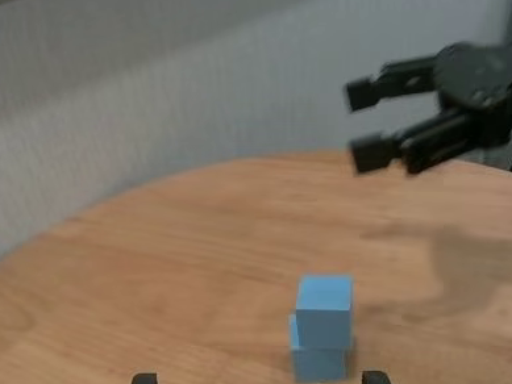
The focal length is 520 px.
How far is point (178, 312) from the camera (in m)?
0.39
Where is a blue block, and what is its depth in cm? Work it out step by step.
Pixel: (325, 296)
Edge pixels: (324, 275), (324, 349)
Size in pixels = 349 - 275 = 74 px
Actual size ≈ 4.2 cm
Depth = focal length * actual size / size in pixels = 520 * 4.2 / 74 = 29.5 cm
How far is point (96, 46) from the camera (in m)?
0.52
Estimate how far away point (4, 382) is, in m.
0.36
